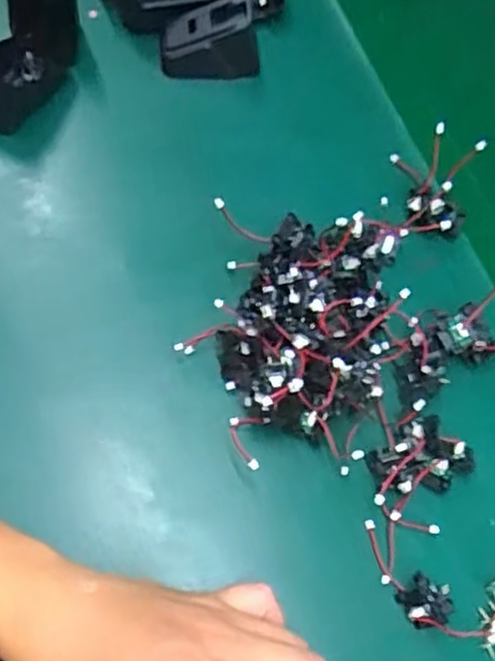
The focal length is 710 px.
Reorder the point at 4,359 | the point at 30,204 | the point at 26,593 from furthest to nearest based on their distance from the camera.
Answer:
the point at 30,204, the point at 4,359, the point at 26,593

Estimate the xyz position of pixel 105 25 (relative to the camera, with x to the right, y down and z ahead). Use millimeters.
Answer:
(-101, -212, 517)

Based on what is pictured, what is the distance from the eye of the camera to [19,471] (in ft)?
1.274

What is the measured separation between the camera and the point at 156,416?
41.5 centimetres

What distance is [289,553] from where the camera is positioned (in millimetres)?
394

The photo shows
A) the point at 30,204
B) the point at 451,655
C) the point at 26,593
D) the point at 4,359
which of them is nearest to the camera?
the point at 26,593

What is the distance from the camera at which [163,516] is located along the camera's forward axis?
39.4 cm

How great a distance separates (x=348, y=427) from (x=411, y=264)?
12.5cm

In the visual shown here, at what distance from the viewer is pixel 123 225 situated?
0.459 meters

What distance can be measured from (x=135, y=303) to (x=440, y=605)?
24.4 cm

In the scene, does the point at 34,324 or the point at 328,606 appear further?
the point at 34,324

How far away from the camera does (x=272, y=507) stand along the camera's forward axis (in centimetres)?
40.3

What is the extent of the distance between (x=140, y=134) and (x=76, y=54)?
75 mm

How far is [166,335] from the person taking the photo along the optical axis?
43.0 centimetres

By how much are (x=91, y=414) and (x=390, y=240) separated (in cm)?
21.4

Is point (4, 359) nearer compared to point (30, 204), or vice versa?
point (4, 359)

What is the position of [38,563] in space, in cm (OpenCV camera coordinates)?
(-10.4, 11.6, 33.8)

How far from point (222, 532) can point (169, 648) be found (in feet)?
0.315

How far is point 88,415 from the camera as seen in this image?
41.1 cm

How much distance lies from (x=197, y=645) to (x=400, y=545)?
13.8cm

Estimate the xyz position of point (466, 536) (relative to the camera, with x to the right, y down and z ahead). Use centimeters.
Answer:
(12.2, 11.7, 40.0)

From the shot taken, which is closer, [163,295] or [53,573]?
[53,573]

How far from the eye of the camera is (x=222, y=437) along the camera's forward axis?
16.25 inches
